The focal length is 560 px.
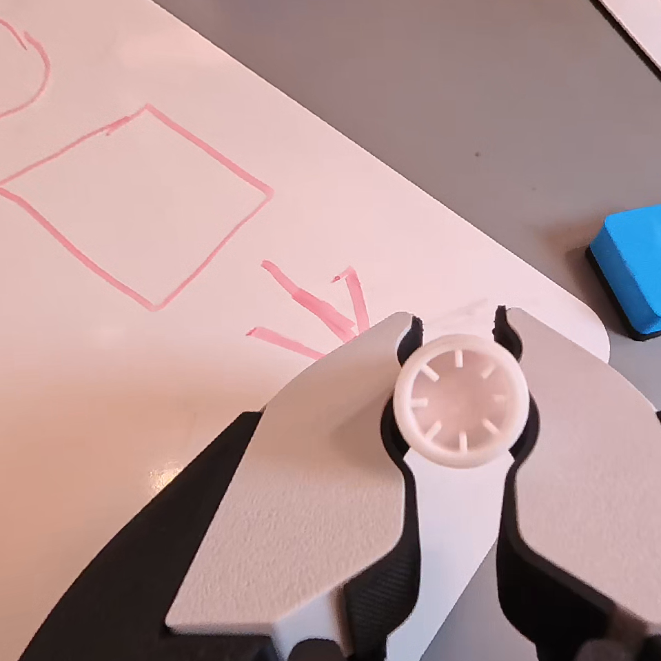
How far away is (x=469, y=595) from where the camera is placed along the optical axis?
0.16 m

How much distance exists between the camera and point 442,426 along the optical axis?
7.7 cm

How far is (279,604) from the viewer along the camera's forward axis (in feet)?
0.22

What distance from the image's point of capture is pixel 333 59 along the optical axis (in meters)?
0.28

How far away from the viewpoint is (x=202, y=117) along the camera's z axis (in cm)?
25.8

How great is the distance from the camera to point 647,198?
9.49 inches

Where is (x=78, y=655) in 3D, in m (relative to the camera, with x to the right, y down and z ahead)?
(-0.026, 0.035, 0.067)

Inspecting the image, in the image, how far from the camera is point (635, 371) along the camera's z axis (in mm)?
199

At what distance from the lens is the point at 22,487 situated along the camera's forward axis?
18.6 centimetres

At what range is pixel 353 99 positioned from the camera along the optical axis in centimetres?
26.6
